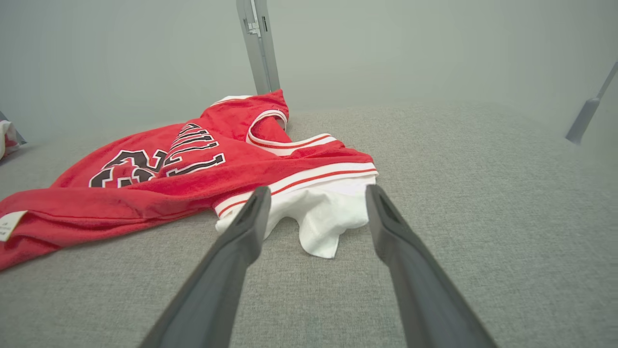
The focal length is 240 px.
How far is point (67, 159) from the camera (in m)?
0.361
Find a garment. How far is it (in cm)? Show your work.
Position in the image: (193, 165)
Edge pixels: (53, 183), (377, 171)
Apparent size = sqrt((377 - 53)^2 + (183 - 171)^2) = 324 px
True size: about 35.9 cm
Distance from the camera = focal length * true size / apparent size = 240 * 35.9 / 324 = 26.6 cm
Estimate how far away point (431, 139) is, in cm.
30.6
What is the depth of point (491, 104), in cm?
40.4
